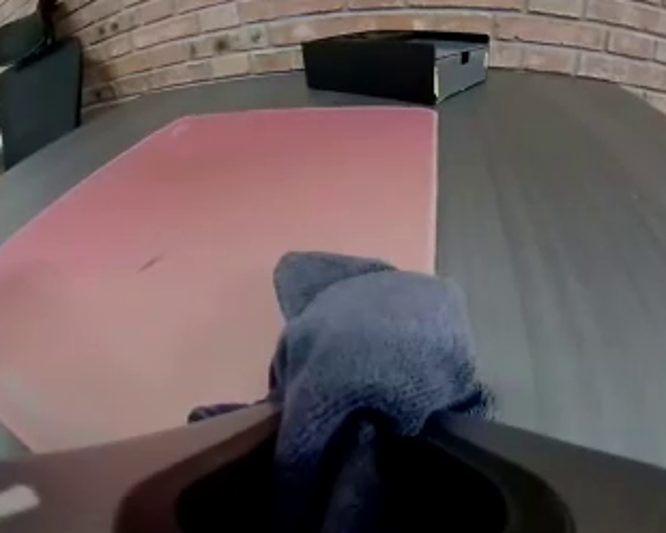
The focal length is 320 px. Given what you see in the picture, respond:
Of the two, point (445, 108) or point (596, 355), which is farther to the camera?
point (445, 108)

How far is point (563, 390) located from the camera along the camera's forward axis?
112mm

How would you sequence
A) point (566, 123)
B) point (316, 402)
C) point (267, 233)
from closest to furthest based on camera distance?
point (316, 402) < point (267, 233) < point (566, 123)

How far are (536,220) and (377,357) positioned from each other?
0.170 metres

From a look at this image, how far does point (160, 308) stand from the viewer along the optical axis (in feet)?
0.562

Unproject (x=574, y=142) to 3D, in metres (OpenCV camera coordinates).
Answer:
(0.252, -0.126, 0.273)

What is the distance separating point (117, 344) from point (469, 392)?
0.169 meters

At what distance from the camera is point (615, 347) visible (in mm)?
119

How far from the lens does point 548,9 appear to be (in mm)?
435

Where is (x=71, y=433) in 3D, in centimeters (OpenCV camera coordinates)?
(-11.9, 7.7, 11.9)

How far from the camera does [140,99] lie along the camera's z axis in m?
0.710

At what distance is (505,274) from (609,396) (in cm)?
7.9

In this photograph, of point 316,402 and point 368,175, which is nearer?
point 316,402

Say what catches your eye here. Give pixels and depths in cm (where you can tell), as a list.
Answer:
- black box (394, 65): 38.3 cm
- dark blue cloth (372, 353): 8.8 cm
- black chair (39, 78)

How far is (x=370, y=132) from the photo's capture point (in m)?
0.326

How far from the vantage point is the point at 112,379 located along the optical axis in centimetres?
14.0

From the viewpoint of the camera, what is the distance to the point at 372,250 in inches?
7.36

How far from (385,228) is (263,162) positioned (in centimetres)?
15.8
